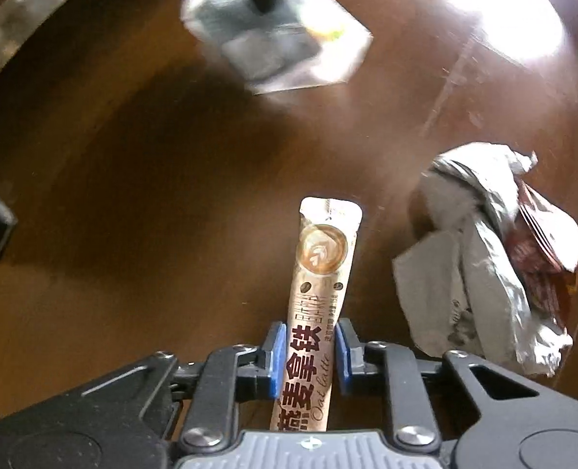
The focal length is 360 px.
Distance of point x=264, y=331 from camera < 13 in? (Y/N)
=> Y
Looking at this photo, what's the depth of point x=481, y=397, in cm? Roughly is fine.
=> 7 cm
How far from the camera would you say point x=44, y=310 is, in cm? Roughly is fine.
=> 19 cm
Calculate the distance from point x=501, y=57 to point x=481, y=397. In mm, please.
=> 250 mm
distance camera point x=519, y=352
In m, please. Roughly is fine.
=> 0.13 m
